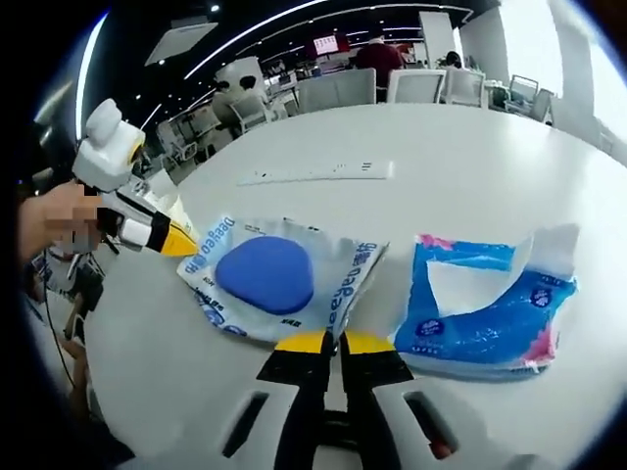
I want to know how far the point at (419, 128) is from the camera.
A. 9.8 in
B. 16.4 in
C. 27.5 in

B

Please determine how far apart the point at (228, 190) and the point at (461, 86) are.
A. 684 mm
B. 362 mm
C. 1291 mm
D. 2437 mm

D

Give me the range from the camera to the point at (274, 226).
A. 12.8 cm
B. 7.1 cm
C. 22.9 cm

C

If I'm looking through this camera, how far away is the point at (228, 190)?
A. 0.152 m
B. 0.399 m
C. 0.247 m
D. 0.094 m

B

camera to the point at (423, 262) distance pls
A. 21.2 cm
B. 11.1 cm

B

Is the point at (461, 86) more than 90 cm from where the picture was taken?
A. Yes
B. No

A

